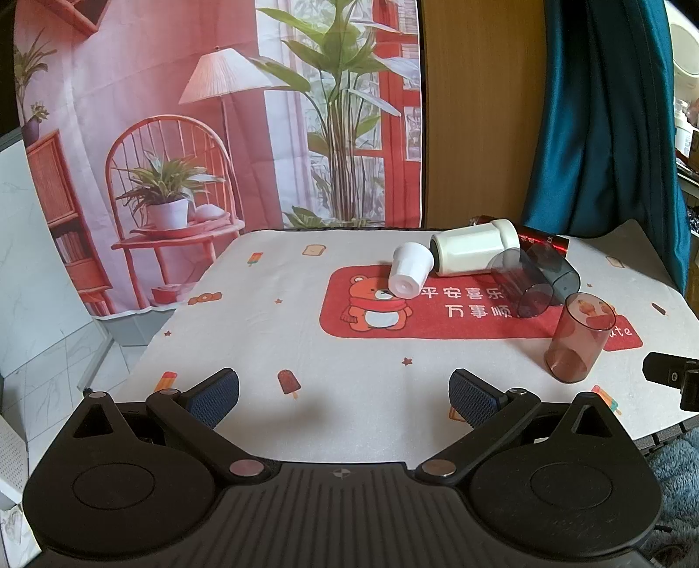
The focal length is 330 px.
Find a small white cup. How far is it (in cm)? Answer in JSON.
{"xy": [413, 261], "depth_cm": 44.9}
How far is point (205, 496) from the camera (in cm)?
4.8
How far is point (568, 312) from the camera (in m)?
0.284
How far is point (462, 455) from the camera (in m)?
0.062
